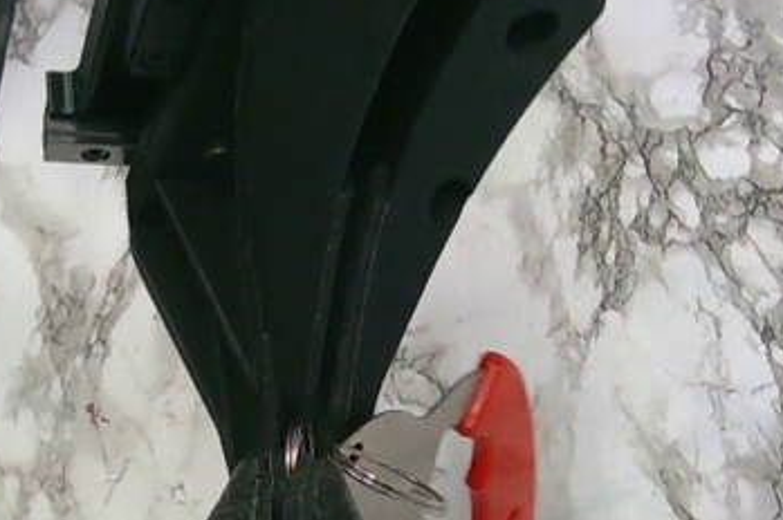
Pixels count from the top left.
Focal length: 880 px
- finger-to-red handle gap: 2.5 inches
